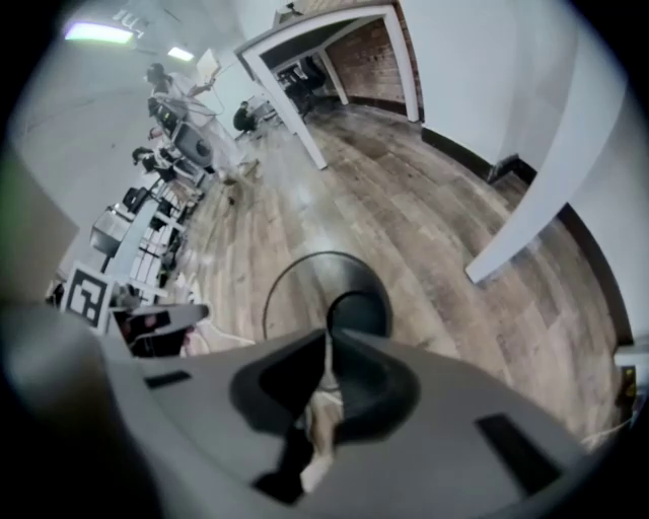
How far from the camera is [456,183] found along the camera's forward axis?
1.532ft

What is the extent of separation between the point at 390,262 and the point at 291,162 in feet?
3.659

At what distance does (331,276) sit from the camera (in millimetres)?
548

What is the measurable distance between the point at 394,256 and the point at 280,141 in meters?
1.932

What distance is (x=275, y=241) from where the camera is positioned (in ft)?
2.494

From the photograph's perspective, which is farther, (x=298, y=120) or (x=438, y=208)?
(x=298, y=120)

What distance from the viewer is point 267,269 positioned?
0.705m

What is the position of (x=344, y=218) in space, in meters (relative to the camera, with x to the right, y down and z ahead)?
(0.068, -0.154, 0.631)

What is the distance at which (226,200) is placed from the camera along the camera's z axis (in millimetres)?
1448

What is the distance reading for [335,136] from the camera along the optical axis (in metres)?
1.018

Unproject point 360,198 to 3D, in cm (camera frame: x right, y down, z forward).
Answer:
(14.3, -25.0, 63.9)

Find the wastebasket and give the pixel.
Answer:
(355,305)

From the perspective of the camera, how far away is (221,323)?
2.283 feet

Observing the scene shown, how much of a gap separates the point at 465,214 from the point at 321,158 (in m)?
0.777

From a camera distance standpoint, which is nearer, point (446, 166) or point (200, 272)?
point (446, 166)

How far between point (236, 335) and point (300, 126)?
108.5 cm

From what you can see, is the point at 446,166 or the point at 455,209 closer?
the point at 455,209

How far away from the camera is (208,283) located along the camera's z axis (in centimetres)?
91.8
